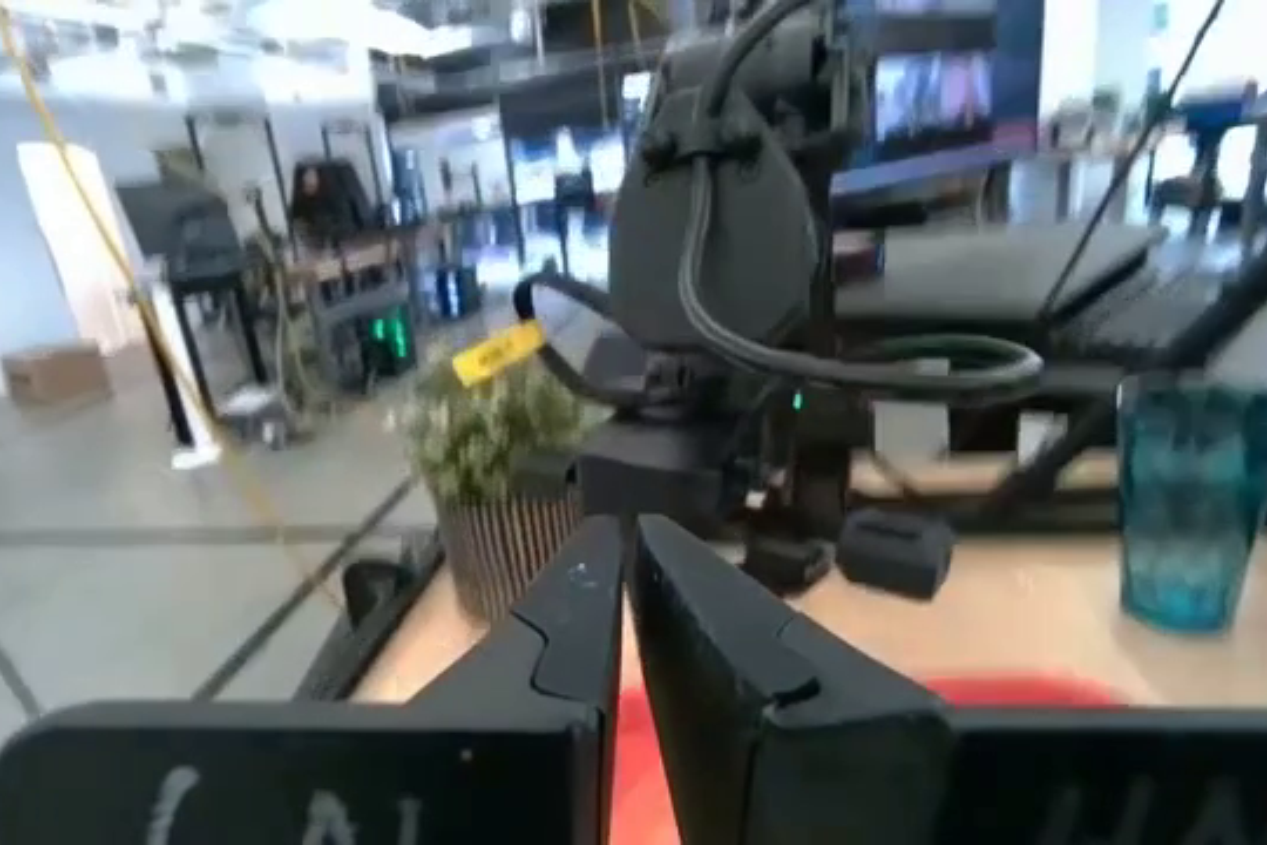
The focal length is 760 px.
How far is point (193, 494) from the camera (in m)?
3.654
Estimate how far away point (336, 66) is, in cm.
565.5
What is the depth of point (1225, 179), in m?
4.409
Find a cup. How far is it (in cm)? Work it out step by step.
Pixel: (1197, 503)
Edge pixels: (1207, 383), (1207, 632)
Apparent span = 632 - 383 = 249 px
Actual span ≈ 16.9 cm
Depth = focal length × actual span / apparent span = 760 × 16.9 / 249 = 51.6 cm
